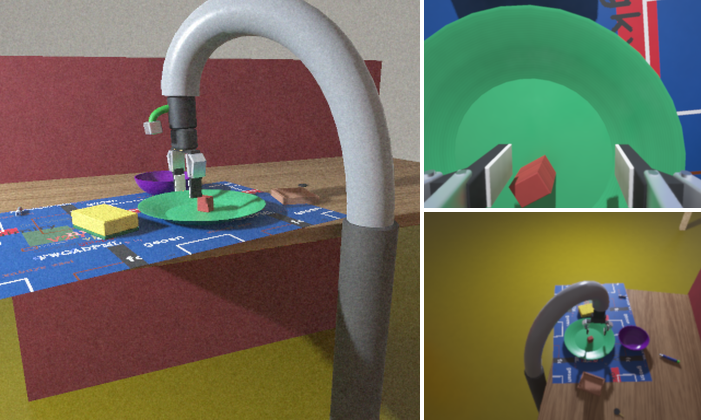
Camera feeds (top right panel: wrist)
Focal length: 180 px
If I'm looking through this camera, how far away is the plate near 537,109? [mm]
around 161 mm
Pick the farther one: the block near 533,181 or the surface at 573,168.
the surface at 573,168
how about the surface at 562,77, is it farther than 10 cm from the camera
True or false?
true
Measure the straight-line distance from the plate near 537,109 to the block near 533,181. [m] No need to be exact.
around 0.06 m
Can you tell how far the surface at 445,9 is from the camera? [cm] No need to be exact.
around 16 cm
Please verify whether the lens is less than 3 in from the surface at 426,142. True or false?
false
